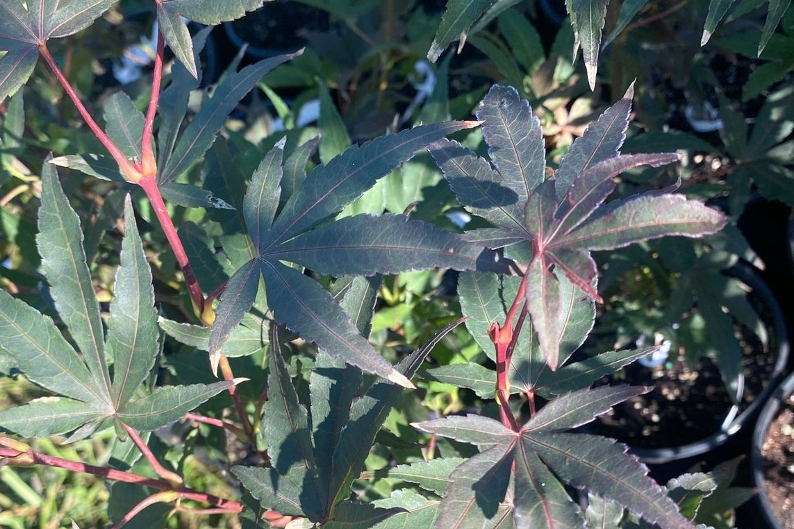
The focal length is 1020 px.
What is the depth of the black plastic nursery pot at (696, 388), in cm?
56.4
